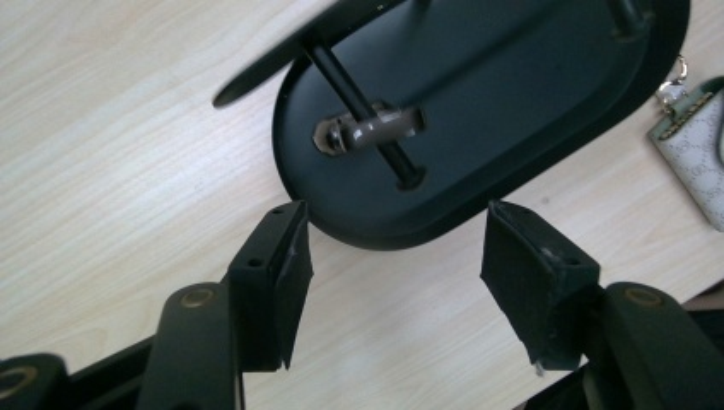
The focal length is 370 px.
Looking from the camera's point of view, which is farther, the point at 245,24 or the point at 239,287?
the point at 245,24

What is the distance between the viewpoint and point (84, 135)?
24.6 centimetres

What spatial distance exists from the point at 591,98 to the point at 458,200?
0.409 ft

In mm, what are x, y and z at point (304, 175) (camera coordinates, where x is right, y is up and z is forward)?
(-41, 22, 265)

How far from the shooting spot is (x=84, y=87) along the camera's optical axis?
0.791 feet

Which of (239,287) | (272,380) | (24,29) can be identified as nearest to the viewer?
(239,287)

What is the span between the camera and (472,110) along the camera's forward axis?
0.268 metres

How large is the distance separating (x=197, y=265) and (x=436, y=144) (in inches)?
7.73

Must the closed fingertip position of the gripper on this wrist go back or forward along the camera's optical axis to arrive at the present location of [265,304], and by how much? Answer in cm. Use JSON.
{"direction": "back", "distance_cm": 4.2}

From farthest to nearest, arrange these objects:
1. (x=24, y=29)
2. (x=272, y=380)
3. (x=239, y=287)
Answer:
(x=272, y=380) → (x=24, y=29) → (x=239, y=287)

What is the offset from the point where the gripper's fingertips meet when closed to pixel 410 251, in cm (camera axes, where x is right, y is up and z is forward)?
(2.8, -2.8, 17.2)

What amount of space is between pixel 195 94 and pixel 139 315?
16.7 cm

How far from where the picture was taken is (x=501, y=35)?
25.9 cm

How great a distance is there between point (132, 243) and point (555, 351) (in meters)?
0.277

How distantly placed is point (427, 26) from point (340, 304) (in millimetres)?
213

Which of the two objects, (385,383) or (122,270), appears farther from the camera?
(385,383)

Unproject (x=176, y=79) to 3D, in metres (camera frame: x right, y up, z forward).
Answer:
(-0.124, 0.084, 0.246)

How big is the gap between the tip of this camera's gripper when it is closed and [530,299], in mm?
45

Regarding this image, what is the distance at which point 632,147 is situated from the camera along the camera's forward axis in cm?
28.8

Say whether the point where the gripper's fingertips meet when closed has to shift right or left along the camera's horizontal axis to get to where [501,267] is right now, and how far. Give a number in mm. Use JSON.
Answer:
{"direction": "right", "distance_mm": 25}

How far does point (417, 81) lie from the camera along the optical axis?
0.853ft

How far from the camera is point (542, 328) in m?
0.075

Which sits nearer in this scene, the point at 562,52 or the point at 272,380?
the point at 562,52

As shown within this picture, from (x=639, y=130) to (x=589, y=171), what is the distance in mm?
49

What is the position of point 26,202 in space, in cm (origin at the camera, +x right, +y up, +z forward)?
(-22.8, 0.2, 25.0)

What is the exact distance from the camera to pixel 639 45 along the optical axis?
270 mm

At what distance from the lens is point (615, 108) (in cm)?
26.8
